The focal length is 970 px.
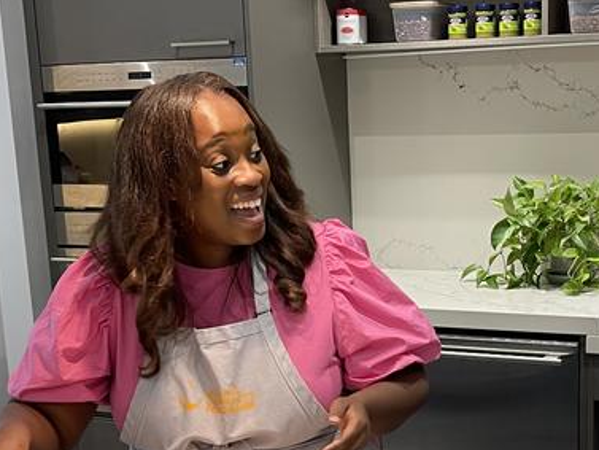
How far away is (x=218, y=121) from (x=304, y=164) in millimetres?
1577

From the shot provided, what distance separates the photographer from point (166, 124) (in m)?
1.59

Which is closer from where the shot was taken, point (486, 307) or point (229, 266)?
point (229, 266)

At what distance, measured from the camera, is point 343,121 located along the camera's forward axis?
342 centimetres

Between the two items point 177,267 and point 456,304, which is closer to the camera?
point 177,267

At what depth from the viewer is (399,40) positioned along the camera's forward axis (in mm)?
3096

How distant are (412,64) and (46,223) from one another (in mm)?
1338

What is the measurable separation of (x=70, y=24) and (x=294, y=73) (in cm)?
73

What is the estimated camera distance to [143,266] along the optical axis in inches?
62.5

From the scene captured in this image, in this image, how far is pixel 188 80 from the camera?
1.65 metres

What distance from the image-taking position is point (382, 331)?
1.63 m

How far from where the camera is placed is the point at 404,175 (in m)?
3.41

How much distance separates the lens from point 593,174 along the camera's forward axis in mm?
3118

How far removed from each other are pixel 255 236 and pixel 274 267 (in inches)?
3.2

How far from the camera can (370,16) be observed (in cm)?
330

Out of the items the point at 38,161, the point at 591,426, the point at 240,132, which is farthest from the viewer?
the point at 38,161

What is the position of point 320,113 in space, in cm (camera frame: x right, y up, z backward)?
(7, 37, -325)

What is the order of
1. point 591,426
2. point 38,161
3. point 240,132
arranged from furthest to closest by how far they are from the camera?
point 38,161
point 591,426
point 240,132

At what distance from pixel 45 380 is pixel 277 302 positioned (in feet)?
1.25

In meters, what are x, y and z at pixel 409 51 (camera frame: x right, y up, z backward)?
(0.35, 0.56, -3.08)

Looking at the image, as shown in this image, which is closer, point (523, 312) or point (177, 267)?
point (177, 267)

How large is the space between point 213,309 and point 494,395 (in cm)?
129

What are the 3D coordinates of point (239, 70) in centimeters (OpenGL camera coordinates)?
(-18, 46, -288)
